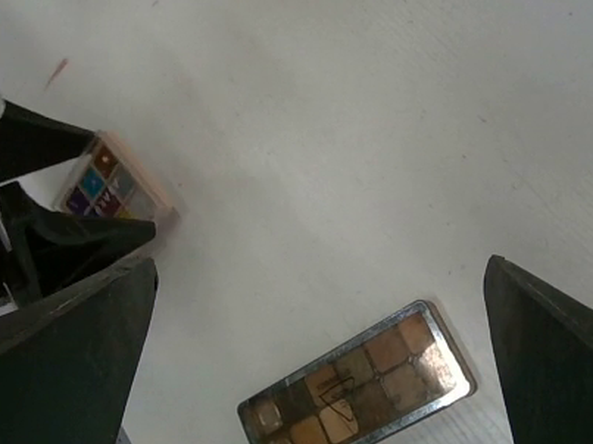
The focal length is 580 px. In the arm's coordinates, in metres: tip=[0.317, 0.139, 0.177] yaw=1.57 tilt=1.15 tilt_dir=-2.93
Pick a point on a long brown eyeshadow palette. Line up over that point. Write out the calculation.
Long brown eyeshadow palette: pixel (358, 394)
Where the gripper would land: (465, 304)
Error right in the picture ≈ -0.058 m
Error up in the picture ≈ -0.047 m
Picture right, in the arm's axes = (cos(yaw), sin(yaw)) = (cos(1.57), sin(1.57)) = (0.001, 1.000)
Picture up, in the arm's axes = (-sin(yaw), cos(yaw)) = (-1.000, 0.001)
Move = error right × picture right + error up × picture up = -0.058 × (0.001, 1.000) + (-0.047) × (-1.000, 0.001) = (0.047, -0.058) m
Goal = tip + move = (0.317, 0.139) + (0.047, -0.058) = (0.364, 0.081) m
Distance to move = √(0.047² + (-0.058)²) = 0.075 m
Already lined up (within 0.02 m)? 0.075 ≥ 0.02, so no
